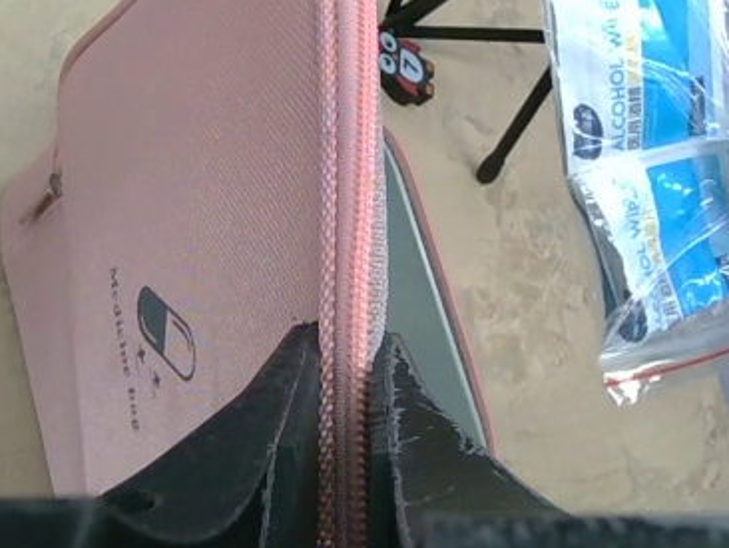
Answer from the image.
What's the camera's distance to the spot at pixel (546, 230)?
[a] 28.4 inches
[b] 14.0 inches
a
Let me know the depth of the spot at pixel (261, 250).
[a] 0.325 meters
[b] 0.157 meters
b
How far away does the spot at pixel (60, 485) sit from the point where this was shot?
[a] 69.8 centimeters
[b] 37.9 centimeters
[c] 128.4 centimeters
b
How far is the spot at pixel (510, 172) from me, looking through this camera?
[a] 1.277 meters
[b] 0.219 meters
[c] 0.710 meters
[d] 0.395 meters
c
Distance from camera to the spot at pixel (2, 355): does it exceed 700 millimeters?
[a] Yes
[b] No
b
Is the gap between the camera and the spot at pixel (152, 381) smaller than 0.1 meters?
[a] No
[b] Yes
a
